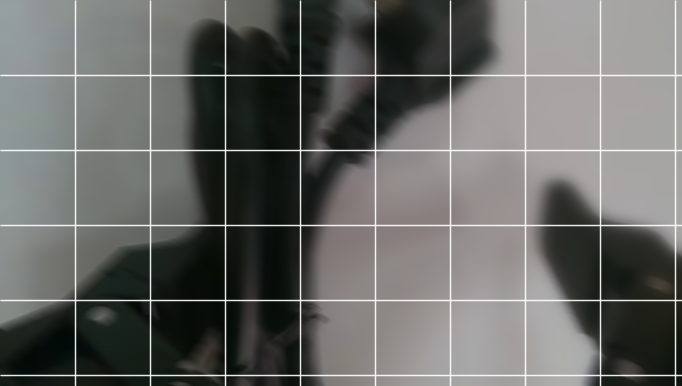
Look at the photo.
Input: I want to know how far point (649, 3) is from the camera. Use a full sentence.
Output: Relative to the camera, point (649, 3) sits at a depth of 21.3 centimetres.
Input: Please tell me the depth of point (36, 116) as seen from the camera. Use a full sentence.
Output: Looking through the camera, point (36, 116) is about 14.3 centimetres away.
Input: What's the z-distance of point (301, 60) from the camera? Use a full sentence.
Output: The estimated depth of point (301, 60) from the camera is 14.1 centimetres.
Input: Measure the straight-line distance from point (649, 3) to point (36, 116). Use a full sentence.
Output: The direct distance between point (649, 3) and point (36, 116) works out to 21.1 centimetres.
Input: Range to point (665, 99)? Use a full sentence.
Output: Point (665, 99) appears at a camera distance of 21.5 centimetres.
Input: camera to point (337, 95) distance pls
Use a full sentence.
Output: The camera depth at point (337, 95) is 17.2 centimetres.
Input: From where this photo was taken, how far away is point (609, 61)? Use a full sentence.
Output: The distance from the camera to point (609, 61) is 20.6 centimetres.
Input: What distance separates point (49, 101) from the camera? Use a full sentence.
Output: The depth of point (49, 101) is 14.4 centimetres.
